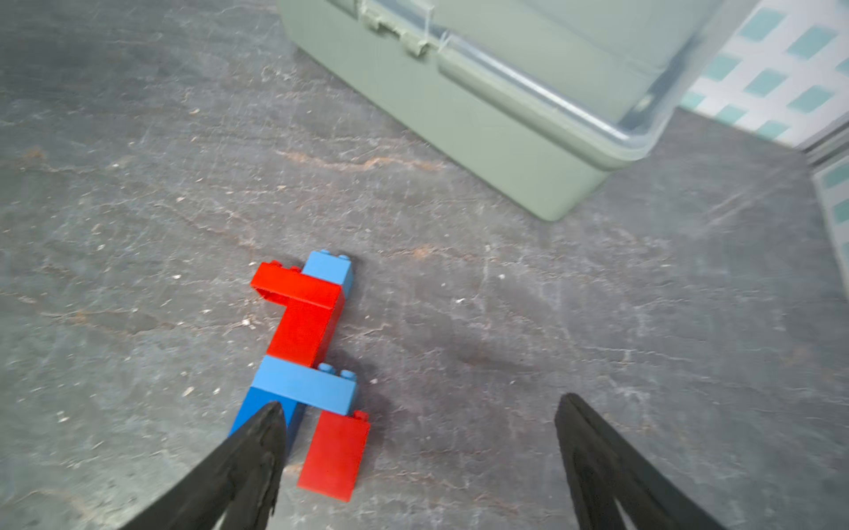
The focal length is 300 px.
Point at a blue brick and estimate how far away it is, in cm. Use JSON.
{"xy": [307, 385], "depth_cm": 19.3}
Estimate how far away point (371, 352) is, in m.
0.24
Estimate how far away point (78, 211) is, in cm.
26.2
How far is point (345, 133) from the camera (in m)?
0.34
